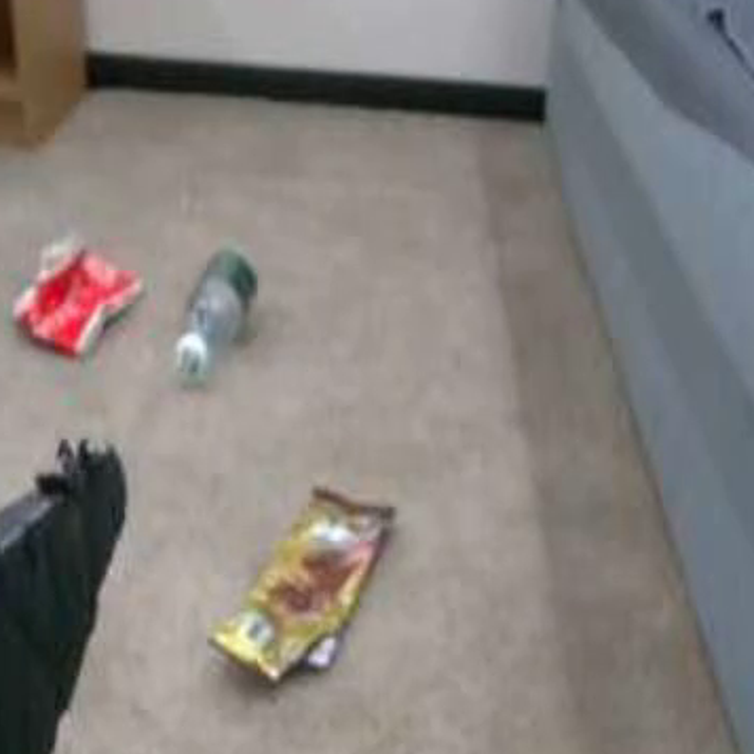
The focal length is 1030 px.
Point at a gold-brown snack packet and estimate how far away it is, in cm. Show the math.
Position in the image: (305, 579)
Endpoints: (271, 556), (354, 615)
Span in the image = √((354 - 271)² + (615 - 556)²) = 102 px
True span ≈ 8.1 cm
Depth = focal length × true span / span in the image = 1030 × 8.1 / 102 = 81.8 cm
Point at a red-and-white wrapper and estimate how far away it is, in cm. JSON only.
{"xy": [74, 300], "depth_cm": 111.2}
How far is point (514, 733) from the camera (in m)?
0.710
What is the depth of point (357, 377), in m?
1.083
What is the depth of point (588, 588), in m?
0.843
